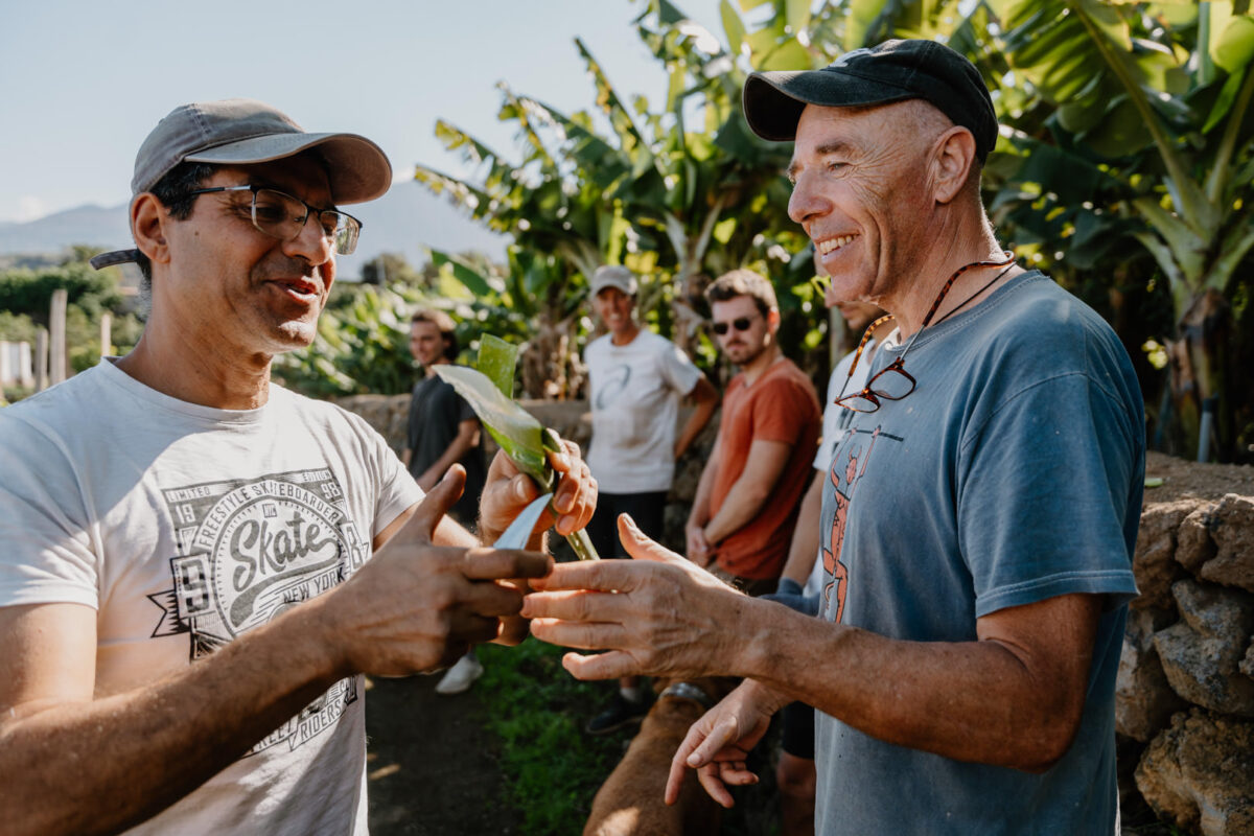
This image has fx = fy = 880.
<question>Range to the cut aloe leaf slice located at (510, 420)? Reply in plain English.</question>
<answer>I'd estimate 32.1 in.</answer>
<question>Is the gray baseball cap located at (250, 146) nearer to the camera than the man wearing sunglasses located at (753, 442), or the other way round? Reply in plain English.</question>
<answer>the gray baseball cap</answer>
<question>How far is the black baseball cap located at (876, 87) from me, looking through this camera? Reply in plain English.</question>
<answer>I'd say 34.9 in.</answer>
